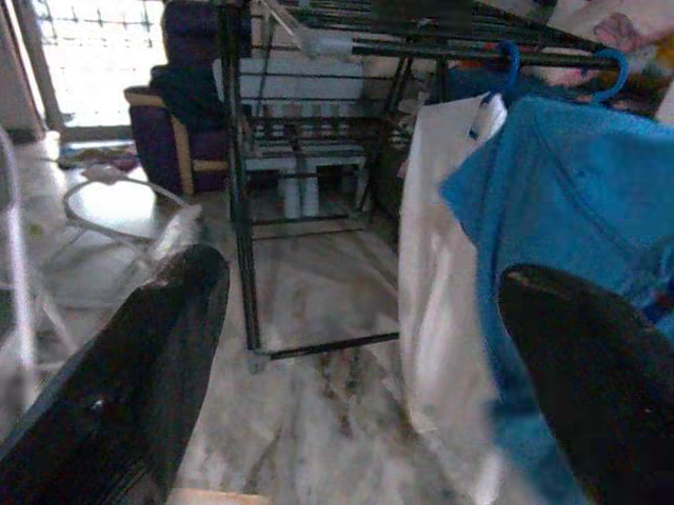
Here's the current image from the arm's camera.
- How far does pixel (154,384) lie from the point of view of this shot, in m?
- About 0.062 metres.
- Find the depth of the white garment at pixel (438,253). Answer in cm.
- About 65.6 centimetres.
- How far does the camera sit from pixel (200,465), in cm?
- About 86.6 centimetres.
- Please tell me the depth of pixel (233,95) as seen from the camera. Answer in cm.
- About 96.7 centimetres.
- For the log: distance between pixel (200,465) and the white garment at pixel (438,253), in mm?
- About 649 millimetres.
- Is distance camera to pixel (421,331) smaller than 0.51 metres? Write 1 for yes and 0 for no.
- 0
